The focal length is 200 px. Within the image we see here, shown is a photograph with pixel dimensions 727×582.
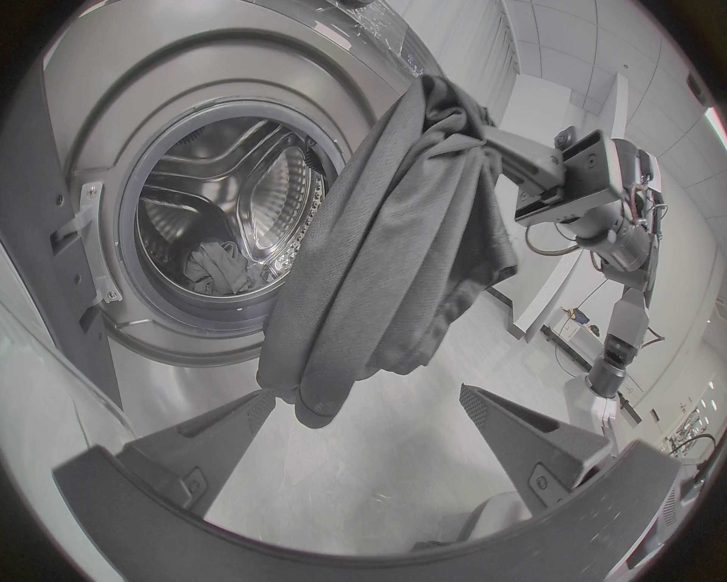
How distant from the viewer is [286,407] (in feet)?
1.574

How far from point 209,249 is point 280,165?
11.67 inches

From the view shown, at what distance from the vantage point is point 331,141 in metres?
0.214

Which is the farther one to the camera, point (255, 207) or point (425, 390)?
point (425, 390)

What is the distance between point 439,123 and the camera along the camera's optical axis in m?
0.091

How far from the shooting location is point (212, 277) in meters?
0.311

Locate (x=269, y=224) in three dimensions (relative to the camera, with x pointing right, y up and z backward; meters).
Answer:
(-0.271, 0.192, -0.524)

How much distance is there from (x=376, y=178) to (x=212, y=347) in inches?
13.04

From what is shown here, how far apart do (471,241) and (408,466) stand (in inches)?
24.68

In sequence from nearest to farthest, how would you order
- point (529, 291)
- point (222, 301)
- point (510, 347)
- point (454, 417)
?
point (222, 301)
point (454, 417)
point (510, 347)
point (529, 291)

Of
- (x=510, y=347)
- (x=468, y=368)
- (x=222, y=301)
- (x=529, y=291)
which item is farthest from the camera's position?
(x=529, y=291)

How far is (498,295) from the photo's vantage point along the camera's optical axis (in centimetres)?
229.6

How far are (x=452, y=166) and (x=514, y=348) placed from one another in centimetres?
177.0

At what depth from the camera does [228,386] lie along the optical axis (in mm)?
326

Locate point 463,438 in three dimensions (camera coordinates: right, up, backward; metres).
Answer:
(0.362, -0.534, -0.556)

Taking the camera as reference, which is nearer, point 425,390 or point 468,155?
point 468,155

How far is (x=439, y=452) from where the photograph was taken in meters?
0.493

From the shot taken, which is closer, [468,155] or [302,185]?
[468,155]

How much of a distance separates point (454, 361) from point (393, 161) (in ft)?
3.411

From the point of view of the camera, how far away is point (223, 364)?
287 mm

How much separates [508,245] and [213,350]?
38.5cm

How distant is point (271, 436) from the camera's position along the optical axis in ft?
1.309

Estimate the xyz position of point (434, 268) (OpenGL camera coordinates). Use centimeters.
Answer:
(4.1, 1.2, -10.7)
